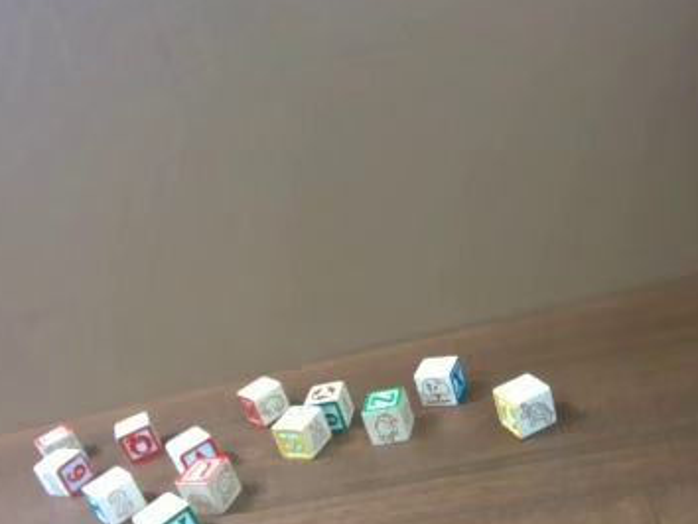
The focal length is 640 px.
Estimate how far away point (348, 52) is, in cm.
53.1
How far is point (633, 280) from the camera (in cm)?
61.5
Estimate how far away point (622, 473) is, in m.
0.384
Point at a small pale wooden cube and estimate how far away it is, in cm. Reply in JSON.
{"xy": [115, 495], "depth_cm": 47.4}
